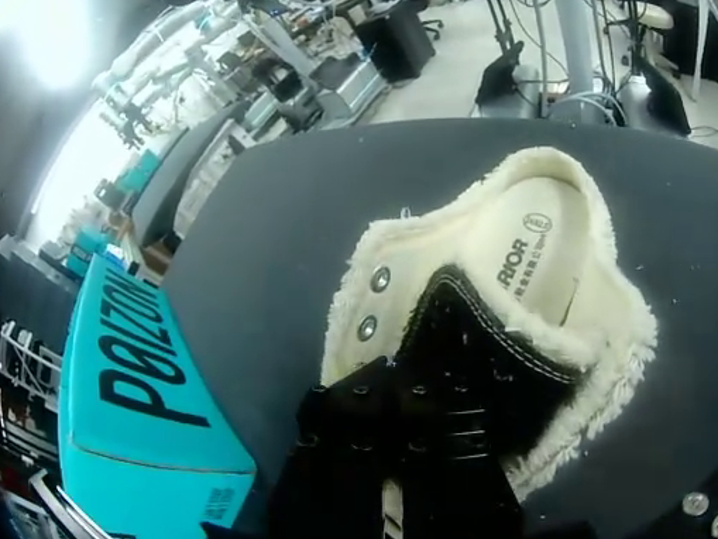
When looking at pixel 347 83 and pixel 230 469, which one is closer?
pixel 230 469

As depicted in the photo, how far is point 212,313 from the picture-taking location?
32.5 cm

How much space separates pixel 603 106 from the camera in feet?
1.923

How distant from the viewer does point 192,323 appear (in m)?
0.341

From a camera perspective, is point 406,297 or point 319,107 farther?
point 319,107

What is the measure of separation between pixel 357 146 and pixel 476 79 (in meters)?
1.628

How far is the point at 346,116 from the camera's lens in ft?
5.468

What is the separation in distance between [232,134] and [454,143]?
3.453 ft

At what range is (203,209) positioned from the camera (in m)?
0.518

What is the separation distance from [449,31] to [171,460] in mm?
3017

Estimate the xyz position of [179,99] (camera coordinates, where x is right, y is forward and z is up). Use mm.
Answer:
(-1943, 2347, 1720)

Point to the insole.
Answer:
(539,257)

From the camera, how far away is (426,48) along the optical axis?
173.7cm

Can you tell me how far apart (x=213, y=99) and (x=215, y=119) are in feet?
7.096

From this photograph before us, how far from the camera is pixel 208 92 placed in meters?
2.505

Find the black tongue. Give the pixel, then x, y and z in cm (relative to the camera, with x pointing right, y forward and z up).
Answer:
(490, 329), at (4.7, 9.9, -2.2)

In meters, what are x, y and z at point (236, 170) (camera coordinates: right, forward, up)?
(-0.242, 0.523, 0.188)

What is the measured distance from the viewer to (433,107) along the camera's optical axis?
1.475 meters

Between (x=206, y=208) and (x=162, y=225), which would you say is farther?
(x=162, y=225)
